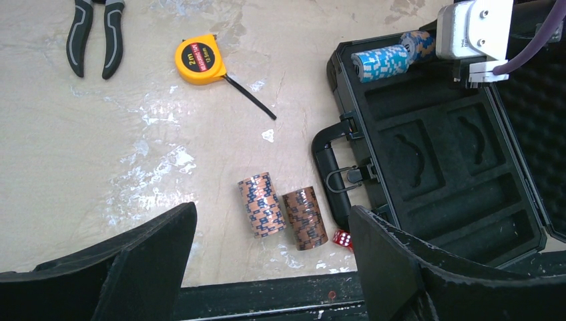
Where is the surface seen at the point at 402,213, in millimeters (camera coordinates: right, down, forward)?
(138, 62, 341)

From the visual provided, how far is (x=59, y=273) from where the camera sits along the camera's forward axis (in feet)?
0.203

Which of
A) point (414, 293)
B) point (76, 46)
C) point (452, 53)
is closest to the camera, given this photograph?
point (414, 293)

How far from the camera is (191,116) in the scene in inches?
14.24

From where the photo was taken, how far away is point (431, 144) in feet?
1.206

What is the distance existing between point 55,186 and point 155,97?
0.148 m

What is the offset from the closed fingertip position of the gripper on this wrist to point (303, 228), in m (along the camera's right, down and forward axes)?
(0.026, 0.052, 0.183)

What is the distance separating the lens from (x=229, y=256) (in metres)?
0.344

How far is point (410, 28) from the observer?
1.505ft

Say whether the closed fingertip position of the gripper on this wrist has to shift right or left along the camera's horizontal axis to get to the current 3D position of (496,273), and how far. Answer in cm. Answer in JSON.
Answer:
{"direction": "right", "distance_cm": 5.5}

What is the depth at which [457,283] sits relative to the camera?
56 millimetres

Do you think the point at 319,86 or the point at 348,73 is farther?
the point at 319,86

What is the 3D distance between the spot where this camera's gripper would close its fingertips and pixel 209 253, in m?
0.225

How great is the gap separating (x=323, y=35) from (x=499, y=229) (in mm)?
368

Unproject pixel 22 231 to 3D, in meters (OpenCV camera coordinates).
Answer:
(-0.283, 0.074, 0.304)

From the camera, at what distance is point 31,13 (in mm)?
343

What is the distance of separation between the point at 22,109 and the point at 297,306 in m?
0.394

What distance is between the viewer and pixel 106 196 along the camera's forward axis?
0.326 m

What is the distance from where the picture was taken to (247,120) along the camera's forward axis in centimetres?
37.6

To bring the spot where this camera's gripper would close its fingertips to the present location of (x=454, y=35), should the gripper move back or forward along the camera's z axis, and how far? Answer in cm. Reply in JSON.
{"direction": "forward", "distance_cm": 7.9}

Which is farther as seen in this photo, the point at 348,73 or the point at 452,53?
the point at 348,73

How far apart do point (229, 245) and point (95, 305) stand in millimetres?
285

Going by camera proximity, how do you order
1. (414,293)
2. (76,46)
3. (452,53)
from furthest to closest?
(76,46)
(452,53)
(414,293)

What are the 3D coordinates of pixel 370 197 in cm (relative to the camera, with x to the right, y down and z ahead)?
(11.1, 4.7, 38.2)

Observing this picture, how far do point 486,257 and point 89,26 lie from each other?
1.899 ft

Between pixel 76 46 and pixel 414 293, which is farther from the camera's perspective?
pixel 76 46

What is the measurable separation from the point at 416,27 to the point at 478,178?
0.259 meters
